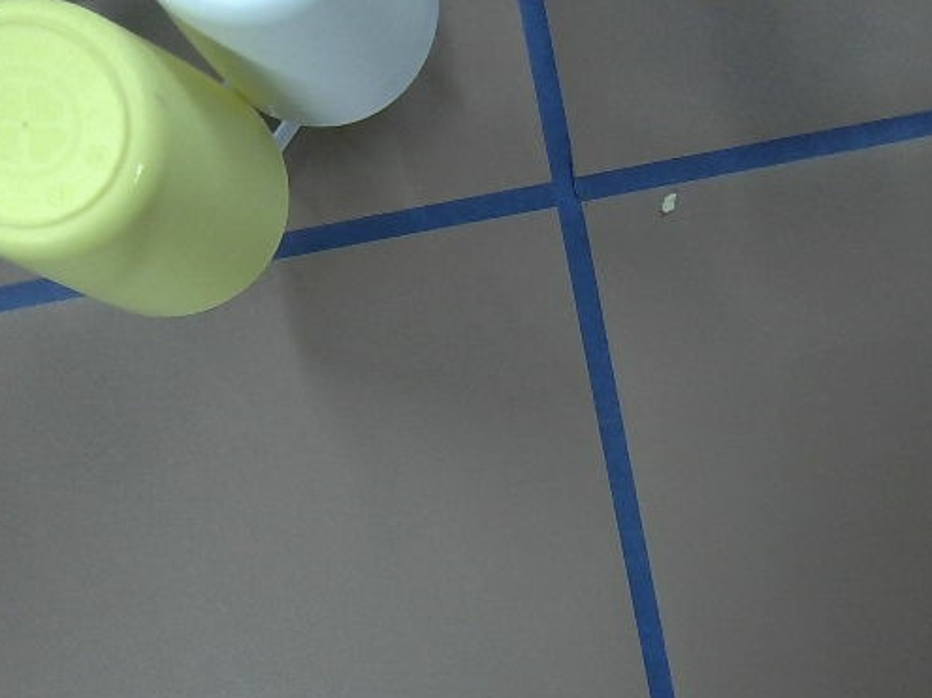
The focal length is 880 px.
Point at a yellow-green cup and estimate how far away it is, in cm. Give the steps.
Location: (106, 168)
Endpoints: (45, 275), (154, 45)
Size in the image = sqrt((154 - 45)^2 + (275 - 45)^2) = 255 px
True size: about 5.9 cm
Depth = focal length * true size / size in the image = 880 * 5.9 / 255 = 20.4 cm
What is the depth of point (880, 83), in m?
0.35
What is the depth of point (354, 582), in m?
0.36
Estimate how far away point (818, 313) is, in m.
0.35
